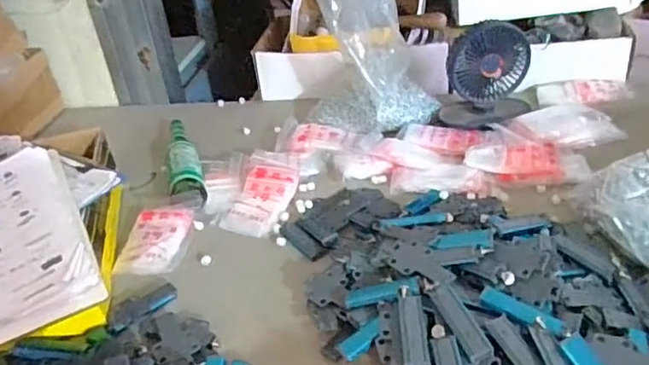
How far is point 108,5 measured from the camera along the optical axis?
3.322 feet

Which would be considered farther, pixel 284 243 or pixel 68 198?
pixel 284 243

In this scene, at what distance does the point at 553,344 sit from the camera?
1.613 ft

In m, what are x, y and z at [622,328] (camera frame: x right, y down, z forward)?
(0.271, 0.133, 0.529)

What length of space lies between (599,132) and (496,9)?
0.992ft

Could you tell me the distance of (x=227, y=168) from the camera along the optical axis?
0.848 meters

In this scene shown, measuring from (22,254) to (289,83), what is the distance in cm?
61.3

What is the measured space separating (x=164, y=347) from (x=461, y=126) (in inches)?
21.94

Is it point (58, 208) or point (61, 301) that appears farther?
point (58, 208)

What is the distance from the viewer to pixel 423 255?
0.601 meters

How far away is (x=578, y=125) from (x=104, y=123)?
33.24 inches

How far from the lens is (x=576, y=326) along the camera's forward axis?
1.767 ft

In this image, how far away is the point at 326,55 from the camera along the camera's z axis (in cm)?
100.4

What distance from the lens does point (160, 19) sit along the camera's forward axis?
109.8cm

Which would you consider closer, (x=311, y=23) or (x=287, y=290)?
(x=287, y=290)

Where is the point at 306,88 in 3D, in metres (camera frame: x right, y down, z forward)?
(-0.032, -0.173, 1.068)

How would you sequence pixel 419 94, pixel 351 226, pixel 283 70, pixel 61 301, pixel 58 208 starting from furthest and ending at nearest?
pixel 283 70
pixel 419 94
pixel 351 226
pixel 58 208
pixel 61 301

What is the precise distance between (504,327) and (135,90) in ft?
2.710

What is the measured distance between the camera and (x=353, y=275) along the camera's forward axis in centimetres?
61.9

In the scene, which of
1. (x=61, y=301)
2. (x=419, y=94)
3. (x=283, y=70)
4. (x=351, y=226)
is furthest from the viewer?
(x=283, y=70)

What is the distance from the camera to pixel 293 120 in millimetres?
950

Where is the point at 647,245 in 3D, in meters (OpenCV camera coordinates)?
(0.326, 0.063, 0.588)

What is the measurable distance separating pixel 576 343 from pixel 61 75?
1.009m
